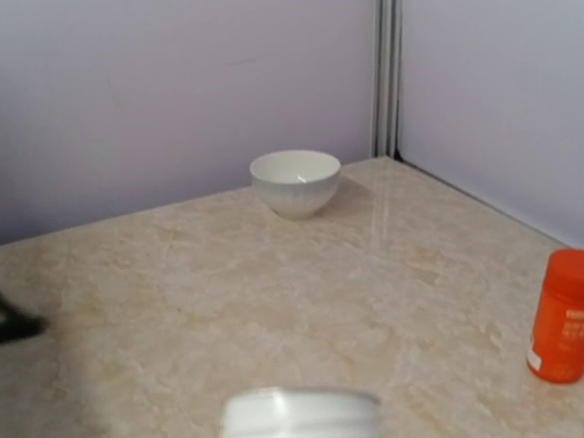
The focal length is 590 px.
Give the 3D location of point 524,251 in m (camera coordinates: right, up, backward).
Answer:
(0.278, -0.038, -0.676)

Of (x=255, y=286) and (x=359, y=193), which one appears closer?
(x=255, y=286)

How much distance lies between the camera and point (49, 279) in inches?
25.40

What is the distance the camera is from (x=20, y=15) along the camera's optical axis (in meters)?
0.680

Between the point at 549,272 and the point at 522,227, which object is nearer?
the point at 549,272

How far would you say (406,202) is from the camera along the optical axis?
2.651ft

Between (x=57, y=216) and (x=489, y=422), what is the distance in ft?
2.078

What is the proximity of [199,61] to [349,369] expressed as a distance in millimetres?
511

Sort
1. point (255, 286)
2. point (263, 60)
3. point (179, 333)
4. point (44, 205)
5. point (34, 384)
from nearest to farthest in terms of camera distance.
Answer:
point (34, 384) < point (179, 333) < point (255, 286) < point (44, 205) < point (263, 60)

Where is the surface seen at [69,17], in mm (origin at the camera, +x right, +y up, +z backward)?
(-285, 259, -711)

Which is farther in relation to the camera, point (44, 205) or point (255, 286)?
point (44, 205)

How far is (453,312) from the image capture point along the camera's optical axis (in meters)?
0.569

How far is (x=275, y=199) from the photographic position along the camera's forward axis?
29.00 inches

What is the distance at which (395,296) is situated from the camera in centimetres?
60.0

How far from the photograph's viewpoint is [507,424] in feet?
1.407

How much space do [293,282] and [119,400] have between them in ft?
0.763

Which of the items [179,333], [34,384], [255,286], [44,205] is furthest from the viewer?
[44,205]

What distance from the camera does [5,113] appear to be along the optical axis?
2.348ft

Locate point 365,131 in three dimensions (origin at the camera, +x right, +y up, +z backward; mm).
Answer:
(127, 152, -1012)

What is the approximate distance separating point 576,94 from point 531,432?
42.9cm

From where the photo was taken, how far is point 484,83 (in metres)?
0.799

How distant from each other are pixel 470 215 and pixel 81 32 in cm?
56.6

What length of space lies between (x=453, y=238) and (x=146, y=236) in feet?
1.260
